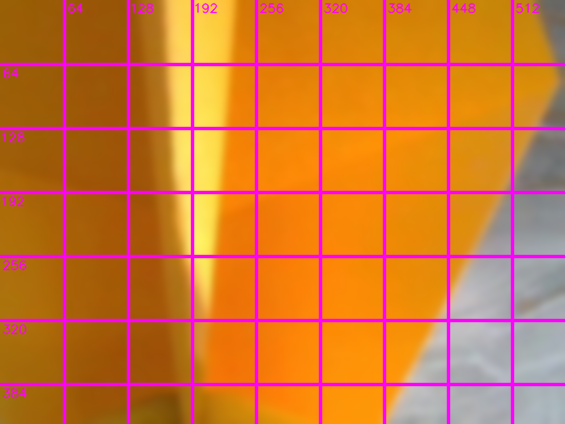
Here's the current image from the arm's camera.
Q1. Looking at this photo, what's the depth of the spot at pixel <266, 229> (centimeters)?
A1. 8.2 centimeters.

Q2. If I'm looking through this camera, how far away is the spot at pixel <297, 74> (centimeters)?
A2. 7.7 centimeters.

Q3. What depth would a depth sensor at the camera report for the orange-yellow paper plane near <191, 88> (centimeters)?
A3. 6.9 centimeters.

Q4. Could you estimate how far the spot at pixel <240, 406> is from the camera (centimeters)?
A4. 8.5 centimeters.

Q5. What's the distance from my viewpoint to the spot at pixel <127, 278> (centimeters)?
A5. 7.8 centimeters.

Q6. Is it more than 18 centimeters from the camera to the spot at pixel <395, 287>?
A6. No.

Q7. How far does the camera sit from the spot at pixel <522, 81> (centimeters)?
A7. 8.1 centimeters.

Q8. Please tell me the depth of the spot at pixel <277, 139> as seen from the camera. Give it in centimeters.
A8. 7.8 centimeters.

